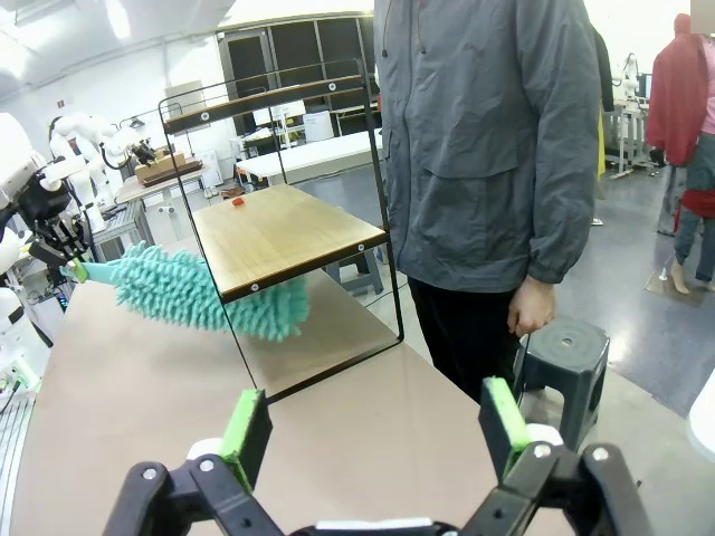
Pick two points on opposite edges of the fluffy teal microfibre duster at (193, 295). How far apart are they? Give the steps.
Real size ≈ 9.3 cm
Endpoints: (187, 325), (201, 258)
Apparent size = √((201 - 187)² + (325 - 258)²) = 68 px
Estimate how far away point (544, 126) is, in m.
0.46
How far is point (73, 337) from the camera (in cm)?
69.9
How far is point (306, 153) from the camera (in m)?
2.11
